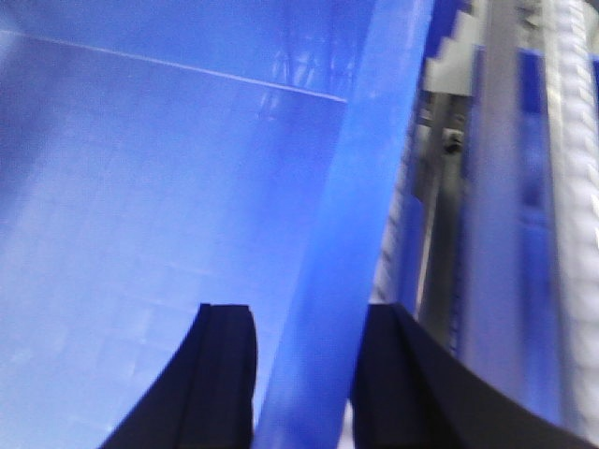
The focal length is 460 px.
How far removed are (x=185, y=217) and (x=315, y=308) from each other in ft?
0.587

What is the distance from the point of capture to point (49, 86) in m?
0.324

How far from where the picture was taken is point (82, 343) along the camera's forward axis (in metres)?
0.257

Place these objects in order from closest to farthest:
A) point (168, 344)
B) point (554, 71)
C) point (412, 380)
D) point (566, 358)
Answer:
point (412, 380) → point (168, 344) → point (566, 358) → point (554, 71)

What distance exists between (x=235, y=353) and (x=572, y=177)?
39.6 centimetres

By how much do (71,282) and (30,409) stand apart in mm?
67

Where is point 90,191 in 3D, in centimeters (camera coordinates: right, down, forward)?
(-12.9, -1.2, 29.2)

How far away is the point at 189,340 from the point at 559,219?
1.187 ft

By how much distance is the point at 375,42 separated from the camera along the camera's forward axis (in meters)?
0.190

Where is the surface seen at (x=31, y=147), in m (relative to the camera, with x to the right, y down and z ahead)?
(-0.174, -0.042, 0.308)

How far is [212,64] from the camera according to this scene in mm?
312

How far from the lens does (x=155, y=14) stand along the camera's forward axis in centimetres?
28.6

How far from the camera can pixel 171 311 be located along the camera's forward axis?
0.847ft

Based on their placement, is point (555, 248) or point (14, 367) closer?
point (14, 367)

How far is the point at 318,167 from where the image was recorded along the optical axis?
11.50 inches

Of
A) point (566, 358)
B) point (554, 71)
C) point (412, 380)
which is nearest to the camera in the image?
point (412, 380)

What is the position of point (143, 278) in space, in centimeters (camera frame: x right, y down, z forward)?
(-8.8, 3.9, 26.8)

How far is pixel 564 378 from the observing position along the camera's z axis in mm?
306

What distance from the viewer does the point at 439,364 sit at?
0.282ft

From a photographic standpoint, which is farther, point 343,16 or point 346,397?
point 343,16

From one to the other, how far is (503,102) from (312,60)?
25.1 centimetres

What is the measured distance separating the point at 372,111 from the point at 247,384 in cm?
11.5

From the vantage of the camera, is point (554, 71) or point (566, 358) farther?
point (554, 71)
